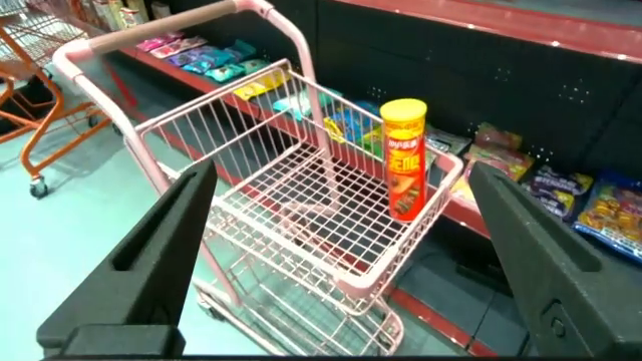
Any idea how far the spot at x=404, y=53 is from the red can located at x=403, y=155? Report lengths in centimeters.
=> about 57.6 centimeters
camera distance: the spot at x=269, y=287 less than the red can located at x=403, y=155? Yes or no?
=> no
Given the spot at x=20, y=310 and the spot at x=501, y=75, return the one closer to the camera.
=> the spot at x=501, y=75
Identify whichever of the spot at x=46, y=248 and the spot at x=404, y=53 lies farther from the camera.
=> the spot at x=46, y=248
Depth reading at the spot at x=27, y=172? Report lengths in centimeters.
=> about 168.7 centimeters
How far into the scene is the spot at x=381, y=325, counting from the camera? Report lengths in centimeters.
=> about 95.9 centimeters
